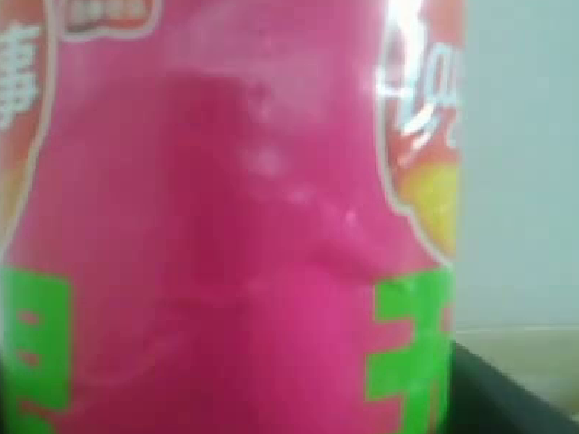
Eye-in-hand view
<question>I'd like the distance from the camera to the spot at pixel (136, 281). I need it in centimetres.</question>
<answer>around 7.3 centimetres</answer>
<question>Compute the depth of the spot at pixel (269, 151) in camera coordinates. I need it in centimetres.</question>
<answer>around 7.4 centimetres</answer>
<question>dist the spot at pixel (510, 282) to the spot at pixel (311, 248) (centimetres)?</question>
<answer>around 23.9 centimetres</answer>
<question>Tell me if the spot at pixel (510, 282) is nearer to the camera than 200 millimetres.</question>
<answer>nope</answer>
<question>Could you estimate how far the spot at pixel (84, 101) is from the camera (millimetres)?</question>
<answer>around 74 millimetres</answer>
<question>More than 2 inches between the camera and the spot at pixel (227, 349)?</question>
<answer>yep</answer>
